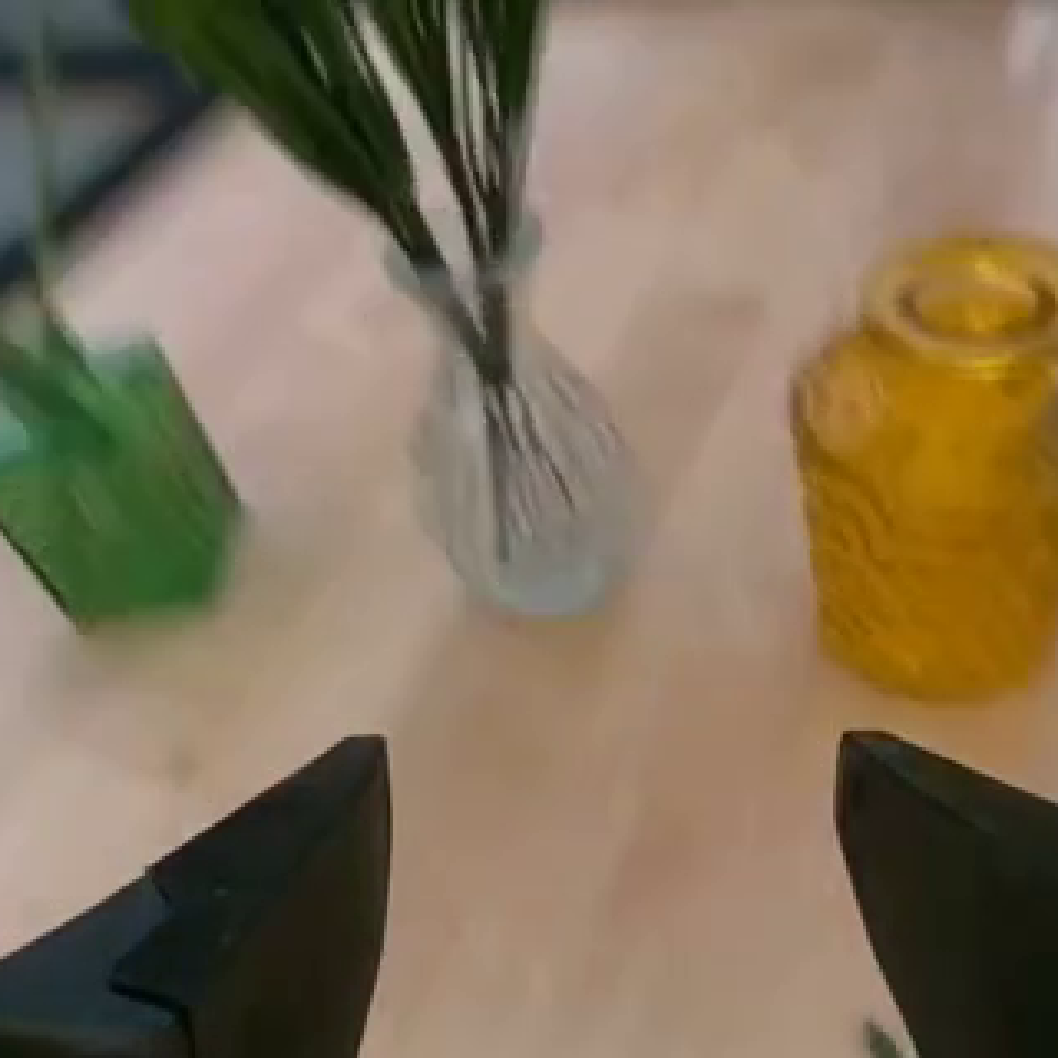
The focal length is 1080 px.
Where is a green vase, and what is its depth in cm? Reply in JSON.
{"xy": [97, 484], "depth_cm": 30.3}
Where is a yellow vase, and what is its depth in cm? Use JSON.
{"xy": [967, 401], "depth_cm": 21.2}
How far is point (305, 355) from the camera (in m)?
0.428
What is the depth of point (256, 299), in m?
0.463
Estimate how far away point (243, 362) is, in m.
0.433
